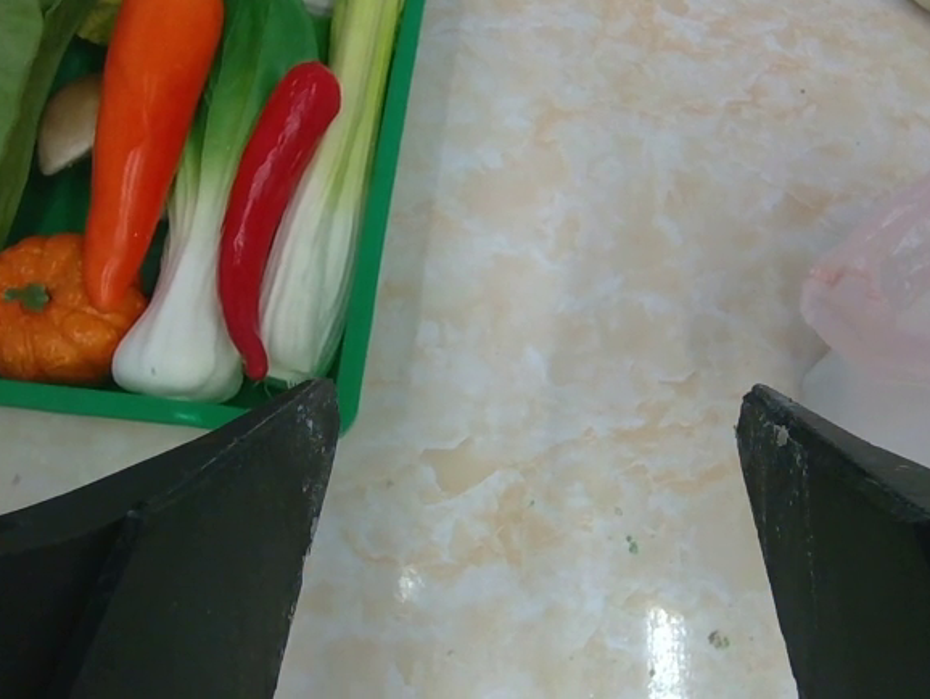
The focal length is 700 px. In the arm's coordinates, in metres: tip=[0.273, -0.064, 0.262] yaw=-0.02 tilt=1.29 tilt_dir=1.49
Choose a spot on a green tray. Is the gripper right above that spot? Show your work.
Green tray: pixel (52, 211)
Going straight down, the gripper lands at: (433, 533)
Error right in the image: about -0.217 m
Error up in the image: about 0.161 m
Image right, in the arm's axes = (cos(yaw), sin(yaw)) = (cos(-0.02), sin(-0.02)) = (1.000, -0.020)
Image up, in the arm's axes = (-sin(yaw), cos(yaw)) = (0.020, 1.000)
Move = error right * image right + error up * image up = -0.217 * (1.000, -0.020) + 0.161 * (0.020, 1.000) = (-0.214, 0.165) m
Target = tip + move = (0.273, -0.064) + (-0.214, 0.165) = (0.059, 0.101) m
Distance to move = sqrt((-0.214)^2 + 0.165^2) = 0.270 m
Lined up (within 0.02 m)? 0.270 >= 0.02, so no
